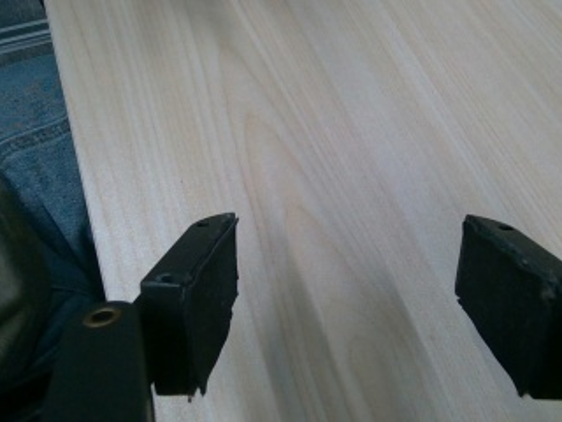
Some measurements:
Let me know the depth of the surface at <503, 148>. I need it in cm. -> 14.7
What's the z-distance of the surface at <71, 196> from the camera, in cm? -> 27.8
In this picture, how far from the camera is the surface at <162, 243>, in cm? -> 14.0
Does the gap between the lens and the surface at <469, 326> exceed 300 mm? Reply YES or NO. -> NO.
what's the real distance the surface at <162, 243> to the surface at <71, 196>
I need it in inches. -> 6.9
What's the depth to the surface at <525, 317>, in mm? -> 68
